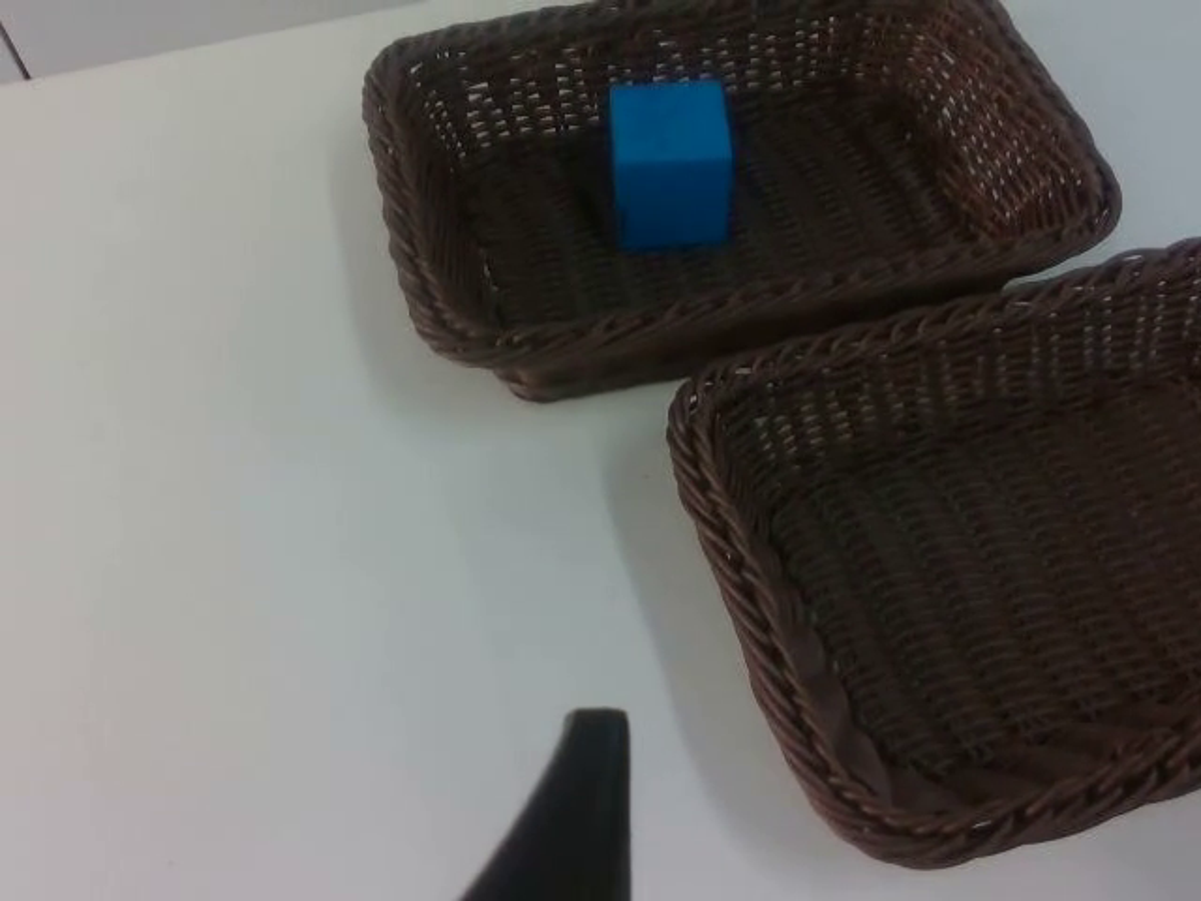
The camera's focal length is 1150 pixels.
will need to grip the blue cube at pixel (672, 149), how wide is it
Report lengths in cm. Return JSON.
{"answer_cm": 4.9}
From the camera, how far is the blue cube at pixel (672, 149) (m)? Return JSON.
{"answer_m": 0.481}
